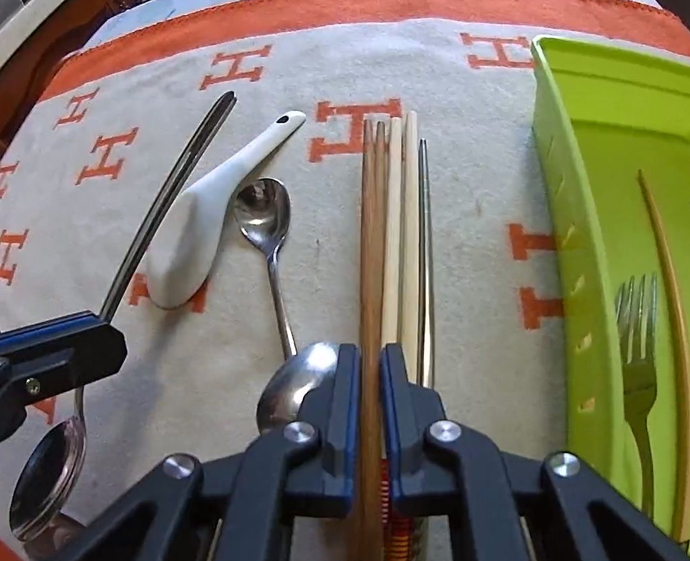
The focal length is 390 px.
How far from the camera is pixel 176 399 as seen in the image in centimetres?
14.6

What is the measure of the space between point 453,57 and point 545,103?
0.091m

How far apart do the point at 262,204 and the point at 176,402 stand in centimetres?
9.3

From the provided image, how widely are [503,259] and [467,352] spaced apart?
4.1 cm

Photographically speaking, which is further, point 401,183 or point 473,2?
point 473,2

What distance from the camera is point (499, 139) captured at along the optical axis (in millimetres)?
168

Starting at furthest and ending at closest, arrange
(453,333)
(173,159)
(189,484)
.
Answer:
1. (173,159)
2. (453,333)
3. (189,484)

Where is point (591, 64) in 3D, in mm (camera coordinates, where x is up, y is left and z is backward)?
(99, -114, -133)

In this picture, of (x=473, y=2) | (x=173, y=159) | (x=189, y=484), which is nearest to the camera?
(x=189, y=484)

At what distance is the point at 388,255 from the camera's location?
15.0cm

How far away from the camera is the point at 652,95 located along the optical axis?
13.4cm

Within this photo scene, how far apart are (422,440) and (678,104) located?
0.208 metres

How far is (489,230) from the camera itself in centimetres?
15.1

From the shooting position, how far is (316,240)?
164 millimetres

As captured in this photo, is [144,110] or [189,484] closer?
[189,484]

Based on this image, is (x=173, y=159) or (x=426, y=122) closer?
(x=426, y=122)

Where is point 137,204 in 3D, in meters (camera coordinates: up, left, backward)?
(0.041, 0.118, -0.195)

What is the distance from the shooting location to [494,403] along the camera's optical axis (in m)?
0.125

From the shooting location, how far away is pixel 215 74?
0.232 metres

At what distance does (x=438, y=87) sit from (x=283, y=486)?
0.653 ft

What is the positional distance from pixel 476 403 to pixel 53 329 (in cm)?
14.9

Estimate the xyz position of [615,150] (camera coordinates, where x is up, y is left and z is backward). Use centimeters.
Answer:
(6.3, -13.5, -15.2)

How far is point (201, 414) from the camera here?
143mm
